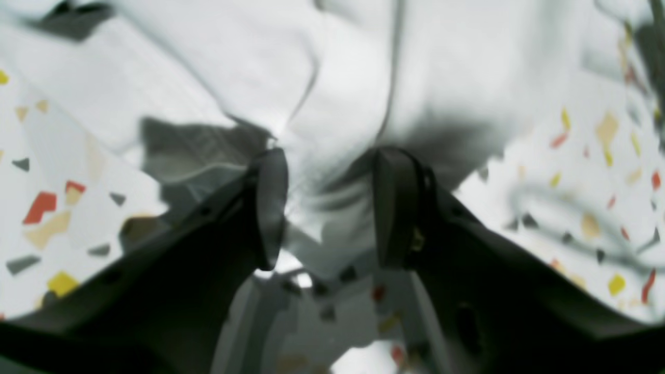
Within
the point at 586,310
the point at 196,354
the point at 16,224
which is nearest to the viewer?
the point at 586,310

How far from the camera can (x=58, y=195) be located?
10.7cm

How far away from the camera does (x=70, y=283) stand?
0.344 ft

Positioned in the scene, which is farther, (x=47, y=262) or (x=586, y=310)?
(x=47, y=262)

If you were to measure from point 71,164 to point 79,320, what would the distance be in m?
0.094

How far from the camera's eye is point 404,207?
0.081 m

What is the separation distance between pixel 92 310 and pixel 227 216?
3.5 centimetres

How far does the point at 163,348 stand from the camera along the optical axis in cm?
5.8

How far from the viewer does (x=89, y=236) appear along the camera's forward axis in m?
0.108

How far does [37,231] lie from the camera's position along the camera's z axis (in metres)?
0.104

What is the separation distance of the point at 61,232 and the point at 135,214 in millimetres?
27

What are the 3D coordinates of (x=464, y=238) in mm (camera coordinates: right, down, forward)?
(31, 12, 69)

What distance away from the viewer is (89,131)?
0.108m

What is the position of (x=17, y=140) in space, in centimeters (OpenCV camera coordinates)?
(-12.0, -1.9, 10.3)

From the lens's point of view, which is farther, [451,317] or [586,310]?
[451,317]

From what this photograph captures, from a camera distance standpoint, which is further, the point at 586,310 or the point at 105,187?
the point at 105,187

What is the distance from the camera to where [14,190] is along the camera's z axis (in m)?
0.102

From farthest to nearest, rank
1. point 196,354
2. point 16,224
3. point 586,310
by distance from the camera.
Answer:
1. point 16,224
2. point 196,354
3. point 586,310

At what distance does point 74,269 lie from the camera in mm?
105

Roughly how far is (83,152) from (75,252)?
0.038 metres

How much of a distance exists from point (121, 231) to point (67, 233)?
1.9 cm

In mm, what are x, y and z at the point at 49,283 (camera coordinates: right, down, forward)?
(-108, 35, 103)
